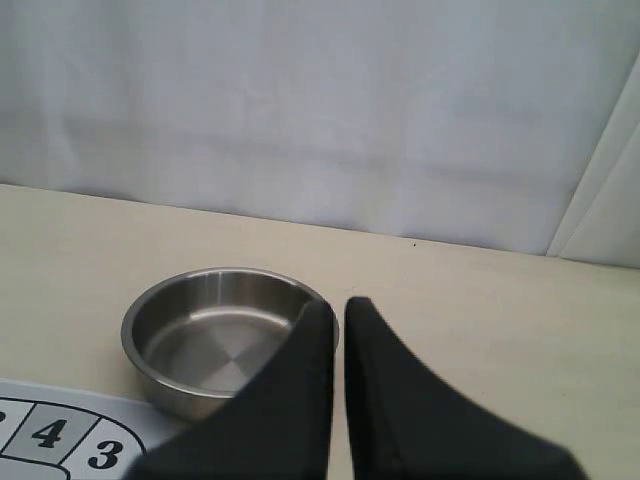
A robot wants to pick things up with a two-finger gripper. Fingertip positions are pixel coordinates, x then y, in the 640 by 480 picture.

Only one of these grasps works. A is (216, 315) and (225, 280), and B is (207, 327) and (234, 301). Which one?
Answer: A

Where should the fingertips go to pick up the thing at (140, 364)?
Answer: [[107, 331], [173, 351]]

